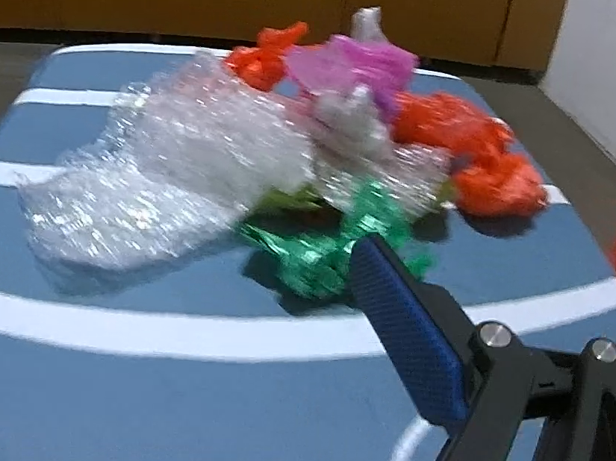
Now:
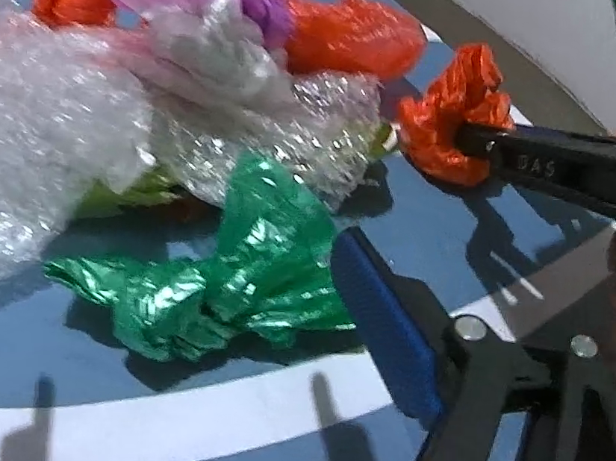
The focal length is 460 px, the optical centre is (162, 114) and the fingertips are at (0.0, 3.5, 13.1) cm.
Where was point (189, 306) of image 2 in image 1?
[326, 261]
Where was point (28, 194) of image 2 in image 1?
[229, 189]
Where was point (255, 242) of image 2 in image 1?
[366, 228]
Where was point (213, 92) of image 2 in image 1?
[346, 145]
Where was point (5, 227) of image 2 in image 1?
[210, 209]
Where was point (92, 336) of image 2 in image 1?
[257, 281]
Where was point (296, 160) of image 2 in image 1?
[392, 192]
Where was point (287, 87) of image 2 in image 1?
[390, 149]
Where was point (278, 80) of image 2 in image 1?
[386, 144]
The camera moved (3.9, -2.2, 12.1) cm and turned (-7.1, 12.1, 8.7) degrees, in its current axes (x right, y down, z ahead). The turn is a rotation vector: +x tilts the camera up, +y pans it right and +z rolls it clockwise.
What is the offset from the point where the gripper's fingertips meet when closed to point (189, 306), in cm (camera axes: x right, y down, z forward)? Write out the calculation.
Match in image 1: (326, 261)
Lens distortion: significant, but it mostly cancels in the depth
With the camera's turn undone = (326, 261) rotated by (7.1, -12.1, -8.7) degrees = (234, 177)
Disparity in y = 177 − 306 = -129 px
Pixels from centre = 177 − 114 = 63 px
Depth = (focal length × move down − pixels from centre × move ahead) ÷ disparity = (460 × (-2.2) − 63 × 12.1) ÷ (-129) = (-1012 − 762.3) ÷ (-129) = -1774.3 ÷ (-129) = 13.8 cm
Right of the camera ≈ 0.8 cm
Down from the camera ≈ 6.1 cm
From the fingertips = (right, down, depth) − fingertips = (0.8, 6.1, 13.8) − (0.0, 3.5, 13.1) = (0.8, 2.6, 0.7) cm
Would the fingertips close on that exact spot? no
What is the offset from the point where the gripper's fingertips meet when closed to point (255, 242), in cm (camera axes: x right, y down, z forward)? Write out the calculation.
Match in image 1: (366, 228)
Lens distortion: too large to triangulate
Estimated depth ≈ 14.2 cm
Right of the camera ≈ 3.0 cm
Down from the camera ≈ 4.1 cm
From the fingertips = (right, down, depth) − fingertips = (3.0, 4.1, 14.2) − (0.0, 3.5, 13.1) = (3.0, 0.6, 1.1) cm
Would the fingertips close on that exact spot? maybe
